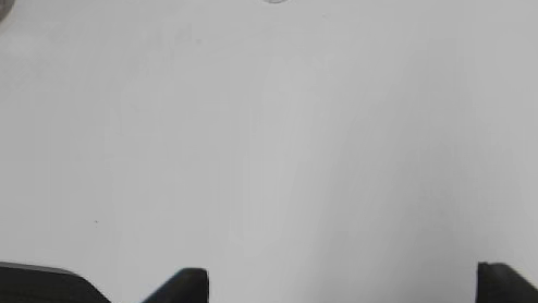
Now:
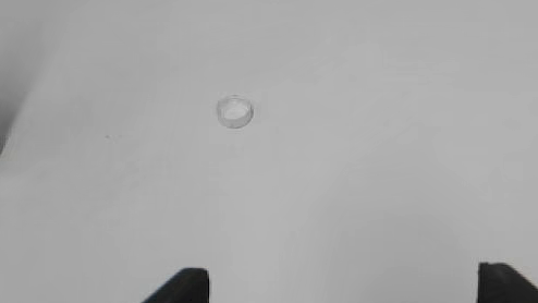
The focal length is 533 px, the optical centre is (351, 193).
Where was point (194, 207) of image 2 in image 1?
[222, 94]
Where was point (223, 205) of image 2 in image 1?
[255, 96]
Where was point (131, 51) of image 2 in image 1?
out of view
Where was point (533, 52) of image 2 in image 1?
out of view
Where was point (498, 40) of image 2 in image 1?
out of view
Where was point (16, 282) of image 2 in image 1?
[31, 157]
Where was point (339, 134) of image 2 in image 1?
[392, 24]
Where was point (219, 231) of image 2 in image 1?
[248, 126]
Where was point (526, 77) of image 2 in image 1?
out of view
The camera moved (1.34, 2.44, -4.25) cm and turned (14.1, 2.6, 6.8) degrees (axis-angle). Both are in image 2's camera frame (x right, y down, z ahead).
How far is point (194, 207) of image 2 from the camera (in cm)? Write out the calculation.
In image 1: (222, 94)
Lens distortion: small
Without the rotation = (222, 94) rotated by (-14.1, -2.6, -6.8) degrees = (195, 243)
Disparity in y = 243 - 207 = 36 px
Pixels from centre = 243 - 193 = 50 px
Depth = (focal length * move down - pixels from centre * move ahead) / disparity = (533 * 2.44 - 50 * (-4.25)) / 36 = (1300.52 - (-212.5)) / 36 = 1513.02 / 36 = 42.0 cm
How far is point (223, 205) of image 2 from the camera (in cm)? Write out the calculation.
In image 1: (255, 96)
Lens distortion: small
Without the rotation = (255, 96) rotated by (-14.1, -2.6, -6.8) degrees = (228, 241)
Disparity in y = 241 - 205 = 36 px
Pixels from centre = 241 - 193 = 48 px
Depth = (focal length * move down - pixels from centre * move ahead) / disparity = (533 * 2.44 - 48 * (-4.25)) / 36 = (1300.52 - (-204)) / 36 = 1504.52 / 36 = 41.8 cm
